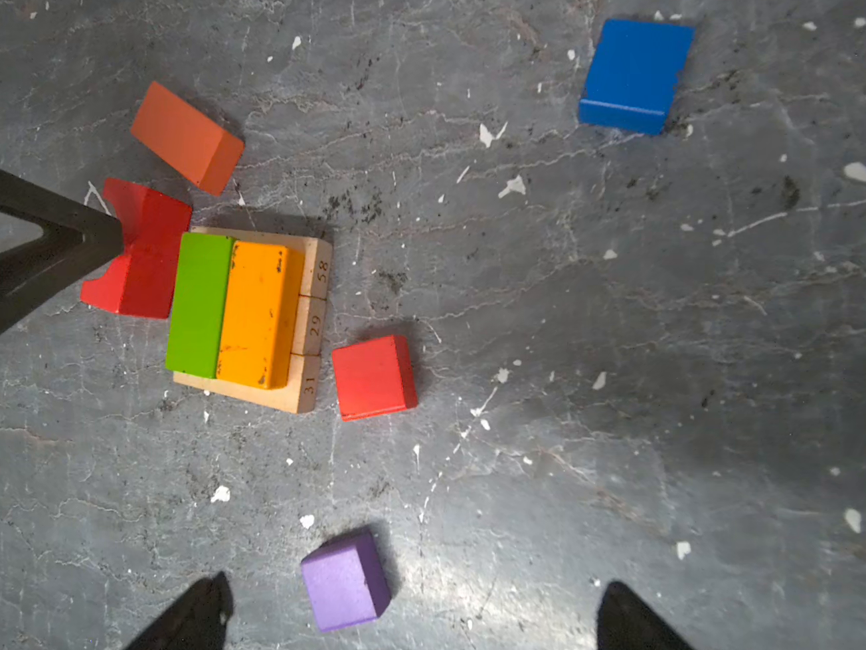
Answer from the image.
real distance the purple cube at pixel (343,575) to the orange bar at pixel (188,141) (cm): 20.8
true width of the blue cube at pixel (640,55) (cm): 2.9
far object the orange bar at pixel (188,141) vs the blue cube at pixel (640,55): orange bar
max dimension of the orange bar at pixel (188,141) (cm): 6.1
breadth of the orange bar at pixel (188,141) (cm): 2.9
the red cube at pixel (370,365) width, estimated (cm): 3.3
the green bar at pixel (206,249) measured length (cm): 5.9
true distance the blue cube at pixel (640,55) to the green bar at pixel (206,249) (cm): 18.6
